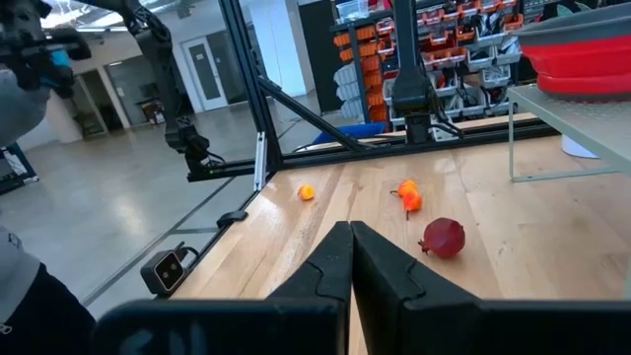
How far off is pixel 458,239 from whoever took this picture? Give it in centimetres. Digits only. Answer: 38
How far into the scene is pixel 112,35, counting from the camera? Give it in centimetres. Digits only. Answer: 485
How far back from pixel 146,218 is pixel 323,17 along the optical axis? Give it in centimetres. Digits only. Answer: 77
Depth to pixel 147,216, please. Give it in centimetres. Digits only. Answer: 314
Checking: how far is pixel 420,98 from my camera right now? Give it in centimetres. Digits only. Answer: 67
